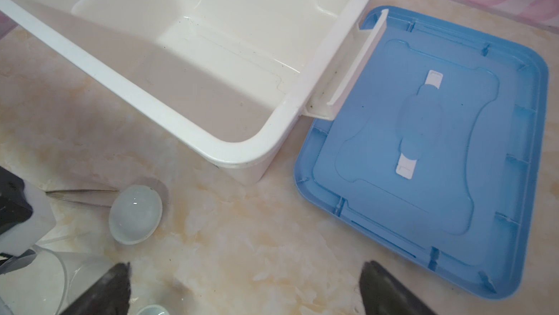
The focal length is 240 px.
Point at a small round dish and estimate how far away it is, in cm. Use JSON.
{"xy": [137, 205], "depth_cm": 30.5}
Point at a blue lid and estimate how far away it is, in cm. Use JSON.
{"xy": [421, 165], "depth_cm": 29.9}
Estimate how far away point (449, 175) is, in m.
0.291
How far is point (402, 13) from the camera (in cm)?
38.7
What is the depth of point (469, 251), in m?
0.259
